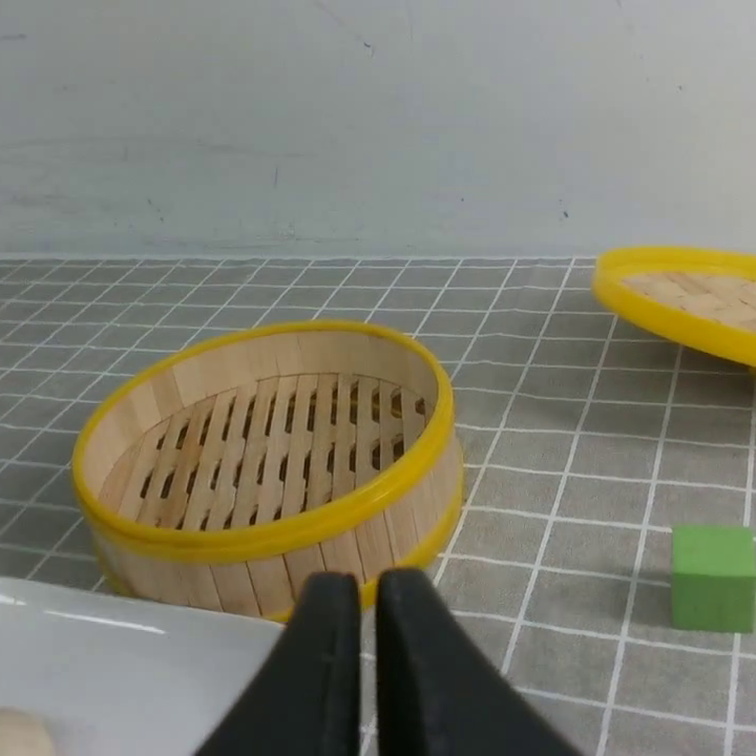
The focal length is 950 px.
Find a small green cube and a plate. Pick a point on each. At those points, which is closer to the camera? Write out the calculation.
Small green cube: pixel (712, 549), depth ≈ 43.2 cm
Plate: pixel (129, 668), depth ≈ 47.8 cm
Compare the depths: 43.2 < 47.8
Closer: small green cube
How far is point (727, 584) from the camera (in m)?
0.421
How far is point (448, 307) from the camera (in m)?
0.761
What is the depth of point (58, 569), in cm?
56.7
